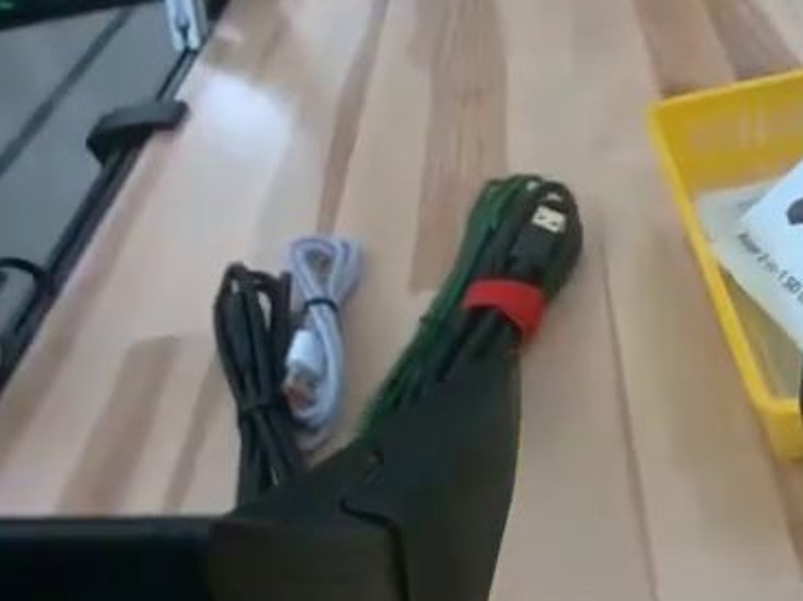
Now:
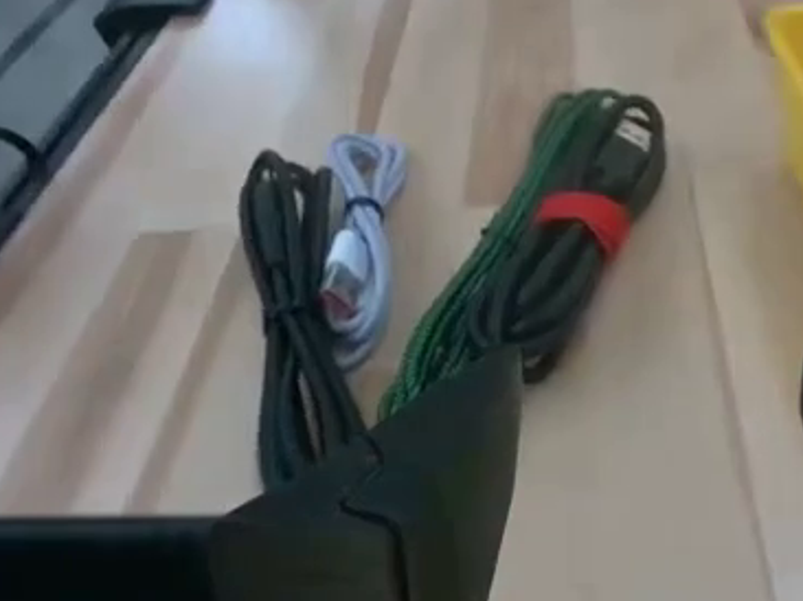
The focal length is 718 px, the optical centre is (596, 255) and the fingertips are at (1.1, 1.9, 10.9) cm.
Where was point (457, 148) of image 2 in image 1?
[405, 236]
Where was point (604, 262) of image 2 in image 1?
[520, 343]
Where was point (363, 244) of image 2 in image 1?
[318, 341]
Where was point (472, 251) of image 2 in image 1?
[412, 337]
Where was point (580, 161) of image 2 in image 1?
[501, 249]
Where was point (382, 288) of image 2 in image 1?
[336, 378]
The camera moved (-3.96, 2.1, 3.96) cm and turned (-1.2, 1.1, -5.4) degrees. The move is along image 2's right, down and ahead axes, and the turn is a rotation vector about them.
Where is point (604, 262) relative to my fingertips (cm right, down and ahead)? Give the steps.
Match in image 1: (520, 343)
Lens distortion: small
With the camera's turn undone = (520, 343) rotated by (1.2, -1.1, 5.4) degrees = (499, 320)
Shift in x = 499 − 604 = -105 px
Pixels from centre = 499 − 596 = -97 px
Depth = (focal length × move right − pixels from centre × move ahead) ÷ shift = (718 × (-3.96) − (-97) × 3.96) ÷ (-105) = (-2843.28 − (-384.12)) ÷ (-105) = -2459.16 ÷ (-105) = 23.4 cm
Right of the camera = (x − centre x) × depth ÷ focal length = (604 − 596) × 23.4 ÷ 718 = 0.3 cm
Down from the camera = (y − centre y) × depth ÷ focal length = (262 − 255) × 23.4 ÷ 718 = 0.2 cm
Offset = (right, down, depth) − fingertips = (0.3, 0.2, 23.4) − (1.1, 1.9, 10.9) = (-0.8, -1.7, 12.5) cm
Between the fingers? no
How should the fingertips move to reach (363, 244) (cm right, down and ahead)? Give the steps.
Match in image 1: (318, 341)
Lens distortion: small
With the camera's turn undone = (318, 341) rotated by (1.2, -1.1, 5.4) degrees = (296, 299)
Shift in x = 296 − 363 = -67 px
Pixels from centre = 296 − 596 = -300 px
Depth = (focal length × move right − pixels from centre × move ahead) ÷ shift = (718 × (-3.96) − (-300) × 3.96) ÷ (-67) = (-2843.28 − (-1188)) ÷ (-67) = -1655.28 ÷ (-67) = 24.7 cm
Right of the camera = (x − centre x) × depth ÷ focal length = (363 − 596) × 24.7 ÷ 718 = -8.0 cm
Down from the camera = (y − centre y) × depth ÷ focal length = (244 − 255) × 24.7 ÷ 718 = -0.4 cm
Offset = (right, down, depth) − fingertips = (-8.0, -0.4, 24.7) − (1.1, 1.9, 10.9) = (-9.1, -2.3, 13.8) cm
Between the fingers? no
